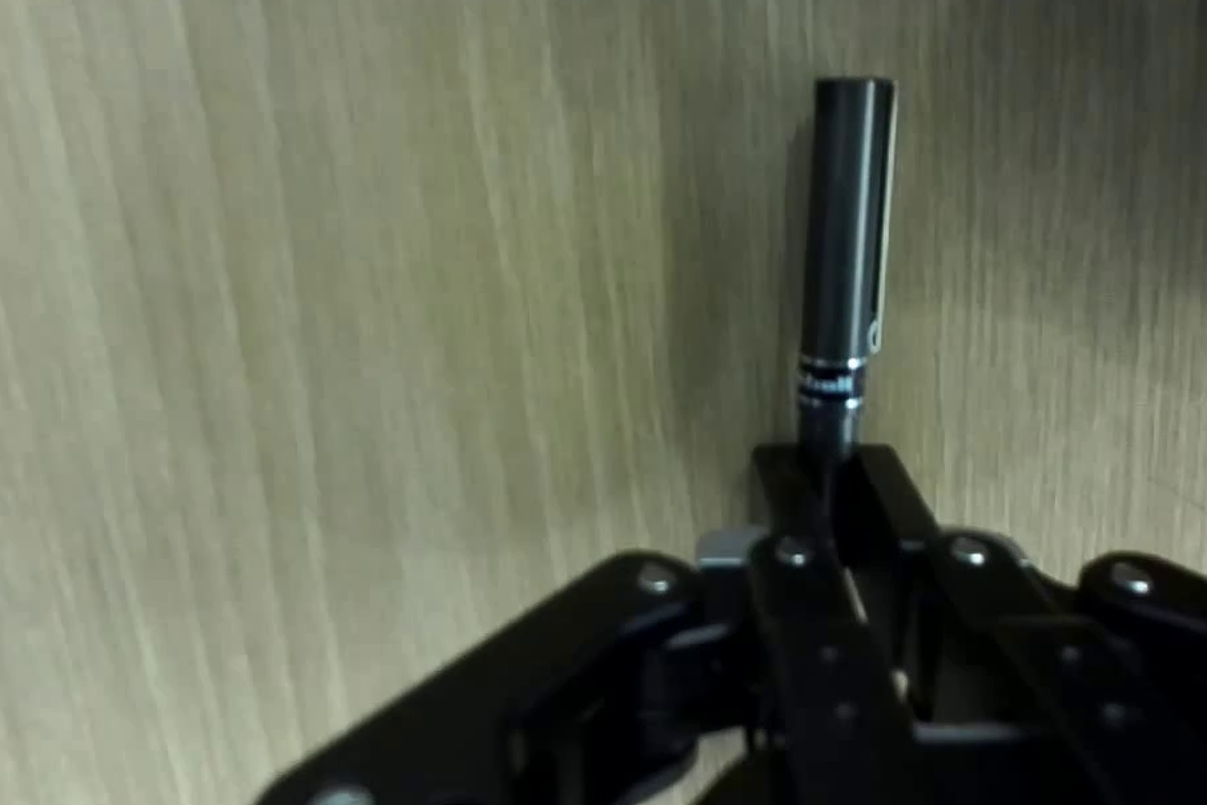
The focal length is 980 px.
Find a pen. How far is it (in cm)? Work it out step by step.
Pixel: (848, 241)
Endpoints: (832, 484), (857, 77)
Apparent size = √((857 − 832)² + (484 − 77)²) = 408 px
Real size ≈ 6.3 cm
Distance = focal length × real size / apparent size = 980 × 6.3 / 408 = 15.1 cm
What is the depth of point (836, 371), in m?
0.151
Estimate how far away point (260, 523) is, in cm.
17.3
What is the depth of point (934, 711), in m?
0.125
